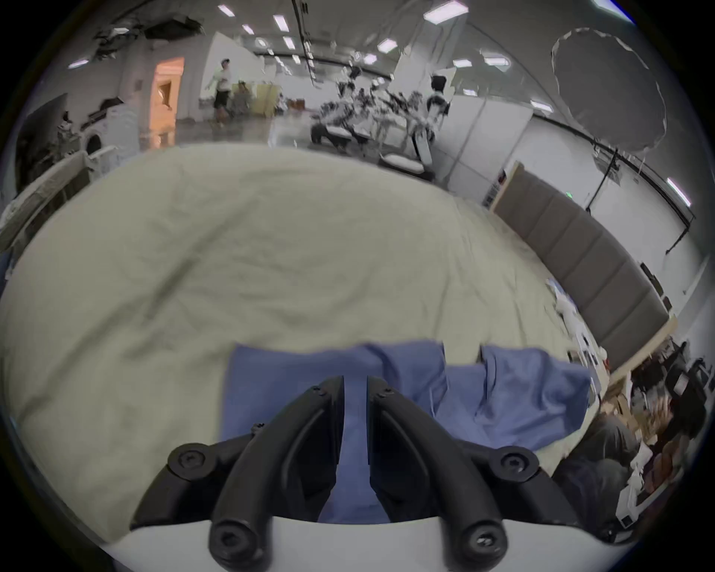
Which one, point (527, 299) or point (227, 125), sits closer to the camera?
point (527, 299)

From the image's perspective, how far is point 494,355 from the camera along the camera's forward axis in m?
0.237

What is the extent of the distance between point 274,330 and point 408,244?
0.968 feet

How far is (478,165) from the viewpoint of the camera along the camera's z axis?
7.806 ft

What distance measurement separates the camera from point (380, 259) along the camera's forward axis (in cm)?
33.0

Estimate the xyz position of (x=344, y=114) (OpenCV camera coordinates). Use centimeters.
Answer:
(-23.1, -299.6, 288.1)

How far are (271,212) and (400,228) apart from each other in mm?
262

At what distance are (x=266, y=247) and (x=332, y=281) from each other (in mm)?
106

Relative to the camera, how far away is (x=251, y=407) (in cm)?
13.2

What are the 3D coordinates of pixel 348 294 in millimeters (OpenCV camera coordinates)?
(-11, 8, 257)

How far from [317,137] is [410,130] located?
5.686 feet

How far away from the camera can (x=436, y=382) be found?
188 mm

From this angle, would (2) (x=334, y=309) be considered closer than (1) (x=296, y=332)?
No

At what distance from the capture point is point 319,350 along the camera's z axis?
19.3 centimetres

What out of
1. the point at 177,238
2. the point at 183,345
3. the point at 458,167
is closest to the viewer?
the point at 183,345

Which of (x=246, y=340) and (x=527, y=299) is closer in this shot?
(x=246, y=340)

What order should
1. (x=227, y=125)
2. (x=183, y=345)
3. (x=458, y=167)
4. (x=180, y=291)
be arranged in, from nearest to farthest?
1. (x=183, y=345)
2. (x=180, y=291)
3. (x=458, y=167)
4. (x=227, y=125)

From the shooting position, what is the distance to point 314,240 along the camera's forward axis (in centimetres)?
31.4

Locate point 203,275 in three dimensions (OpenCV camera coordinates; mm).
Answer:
(-181, -14, 206)

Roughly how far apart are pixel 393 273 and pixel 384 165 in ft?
7.957

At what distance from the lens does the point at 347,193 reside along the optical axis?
49.8 centimetres

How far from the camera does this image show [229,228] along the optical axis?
0.276 meters
